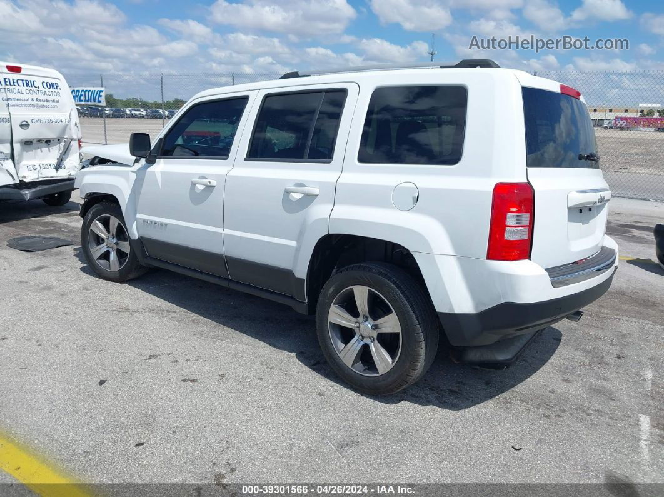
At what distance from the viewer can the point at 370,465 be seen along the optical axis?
2703mm

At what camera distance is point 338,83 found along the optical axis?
353 cm

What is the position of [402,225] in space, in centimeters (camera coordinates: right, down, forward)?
(40, -13, 304)

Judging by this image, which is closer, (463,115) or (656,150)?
(463,115)

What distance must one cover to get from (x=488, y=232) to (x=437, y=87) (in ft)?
3.00

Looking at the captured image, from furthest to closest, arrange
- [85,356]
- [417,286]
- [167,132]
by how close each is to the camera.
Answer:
1. [167,132]
2. [85,356]
3. [417,286]

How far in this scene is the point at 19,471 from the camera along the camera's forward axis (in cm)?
261

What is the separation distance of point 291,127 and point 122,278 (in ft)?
8.81

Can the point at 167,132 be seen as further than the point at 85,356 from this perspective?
Yes

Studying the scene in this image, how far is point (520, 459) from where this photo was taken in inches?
109

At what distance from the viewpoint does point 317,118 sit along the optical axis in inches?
143

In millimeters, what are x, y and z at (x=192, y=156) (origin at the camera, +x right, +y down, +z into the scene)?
(-1154, -759, 4418)

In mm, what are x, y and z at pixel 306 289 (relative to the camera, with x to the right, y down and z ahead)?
(-178, 283, 3666)

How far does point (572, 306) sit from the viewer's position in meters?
3.07

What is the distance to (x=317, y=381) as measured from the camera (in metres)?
3.56

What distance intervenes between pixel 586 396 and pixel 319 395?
5.60 feet

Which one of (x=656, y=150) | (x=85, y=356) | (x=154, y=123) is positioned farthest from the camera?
(x=154, y=123)

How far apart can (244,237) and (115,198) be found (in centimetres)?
201

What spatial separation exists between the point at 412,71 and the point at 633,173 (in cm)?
1666

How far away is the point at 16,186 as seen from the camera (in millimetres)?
7871

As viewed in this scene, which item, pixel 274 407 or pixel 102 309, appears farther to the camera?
pixel 102 309

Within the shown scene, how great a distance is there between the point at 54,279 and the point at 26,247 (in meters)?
1.57

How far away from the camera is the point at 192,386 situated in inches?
135
